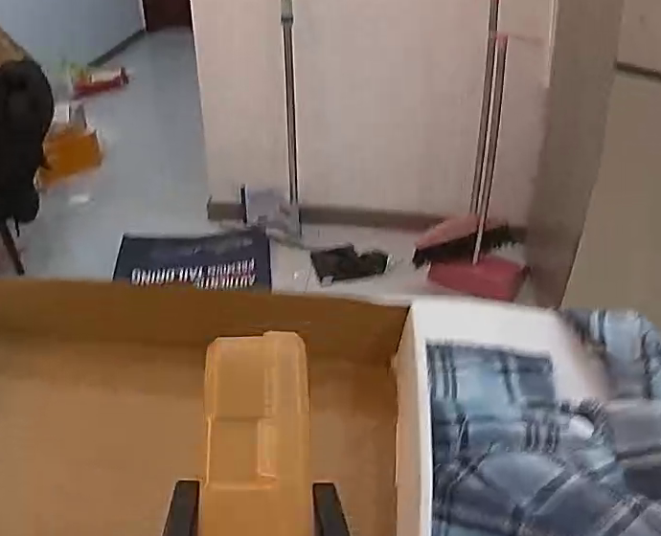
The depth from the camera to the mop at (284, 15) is 1.4 metres.
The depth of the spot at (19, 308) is 0.3 metres.
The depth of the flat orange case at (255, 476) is 0.1 metres.
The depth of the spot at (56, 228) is 1.8 metres.
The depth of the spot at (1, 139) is 1.2 metres.
